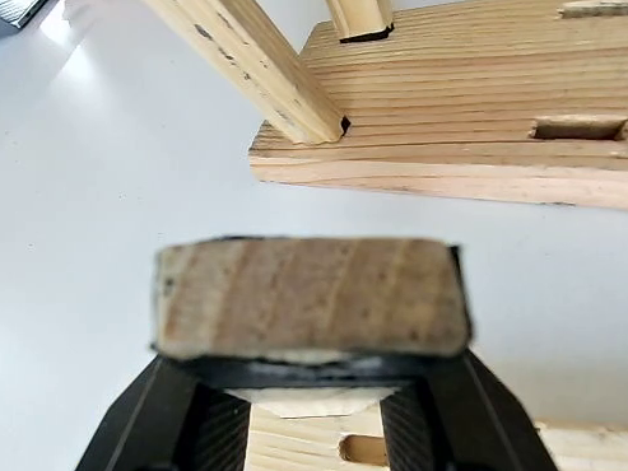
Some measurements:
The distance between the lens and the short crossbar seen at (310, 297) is 5 cm.
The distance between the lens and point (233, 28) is 18 cm.
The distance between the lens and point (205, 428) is 6 cm.
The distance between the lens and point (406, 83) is 24 cm.
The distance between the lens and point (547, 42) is 22 cm.
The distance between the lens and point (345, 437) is 16 cm.
